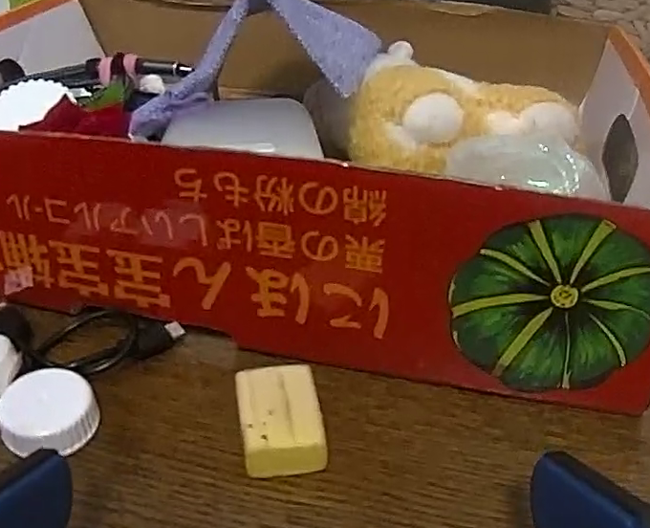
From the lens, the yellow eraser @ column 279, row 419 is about 18.4 centimetres away.
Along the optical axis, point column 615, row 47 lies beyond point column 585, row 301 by 14.7 centimetres.
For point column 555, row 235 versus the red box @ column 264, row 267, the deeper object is the red box @ column 264, row 267.
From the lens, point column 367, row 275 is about 19.5 centimetres away.
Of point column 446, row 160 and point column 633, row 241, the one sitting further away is point column 446, row 160.
